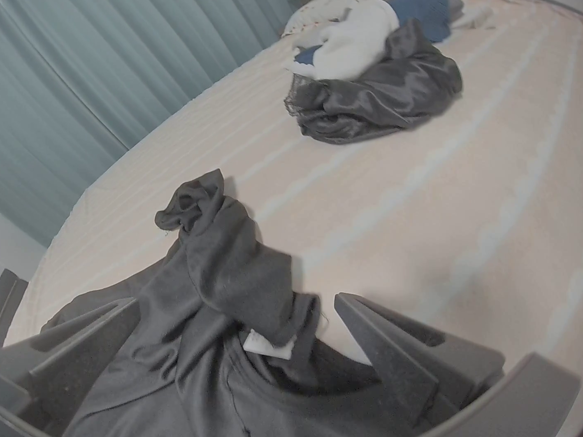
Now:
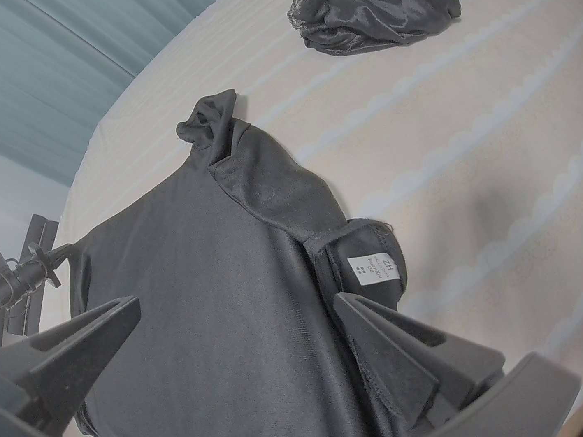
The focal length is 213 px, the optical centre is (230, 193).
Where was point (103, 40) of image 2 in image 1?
[104, 109]
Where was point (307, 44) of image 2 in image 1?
[304, 132]
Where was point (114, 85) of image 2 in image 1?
[108, 155]
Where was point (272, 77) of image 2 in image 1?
[267, 167]
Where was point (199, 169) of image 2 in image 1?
[180, 268]
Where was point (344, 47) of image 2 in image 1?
[345, 135]
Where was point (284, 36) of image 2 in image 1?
[278, 122]
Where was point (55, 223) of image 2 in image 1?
[25, 285]
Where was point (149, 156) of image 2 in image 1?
[127, 240]
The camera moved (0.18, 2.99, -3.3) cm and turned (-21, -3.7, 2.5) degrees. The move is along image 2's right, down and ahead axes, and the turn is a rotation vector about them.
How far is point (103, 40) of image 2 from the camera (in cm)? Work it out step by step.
In image 1: (104, 109)
Lens distortion: too large to triangulate
Depth ≈ 110.4 cm
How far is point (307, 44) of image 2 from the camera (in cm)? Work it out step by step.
In image 1: (304, 132)
Lens distortion: too large to triangulate
Depth ≈ 24.6 cm
